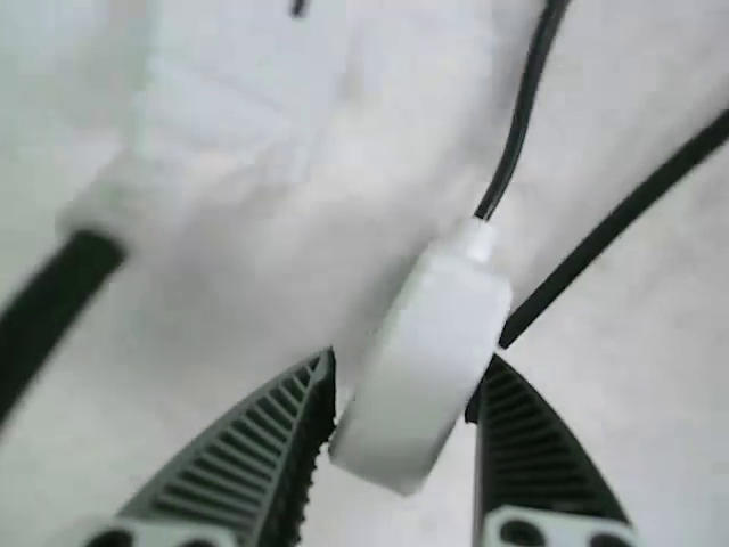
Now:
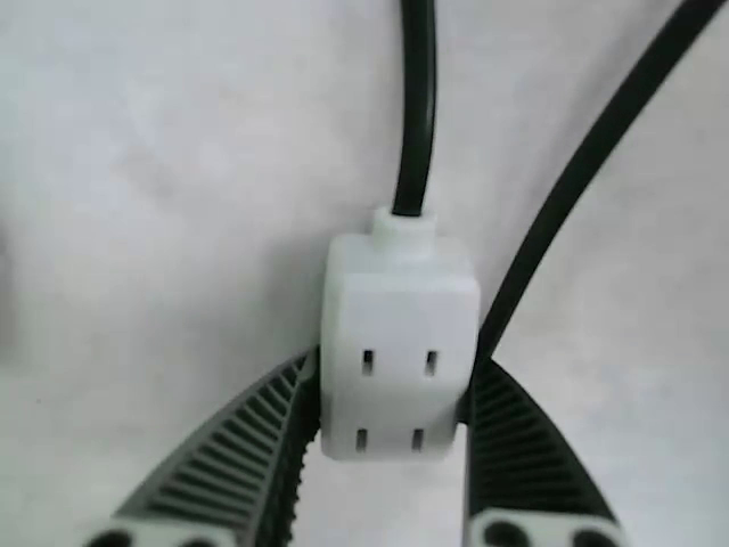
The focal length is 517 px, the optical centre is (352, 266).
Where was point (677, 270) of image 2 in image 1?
[715, 317]
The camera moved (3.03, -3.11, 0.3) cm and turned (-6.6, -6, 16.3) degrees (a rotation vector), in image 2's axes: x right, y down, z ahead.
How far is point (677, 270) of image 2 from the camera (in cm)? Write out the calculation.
In image 1: (715, 317)
Lens distortion: small
With the camera's turn undone = (715, 317) rotated by (6.6, 6, -16.3) degrees = (796, 138)
Parallax in y = 138 − 270 = -132 px
Pixels from centre = 138 − 266 = -128 px
Depth = (focal length × move down − pixels from centre × move ahead) ÷ parallax = (517 × (-3.11) − (-128) × 0.3) ÷ (-132) = (-1607.87 − (-38.4)) ÷ (-132) = -1569.47 ÷ (-132) = 11.9 cm
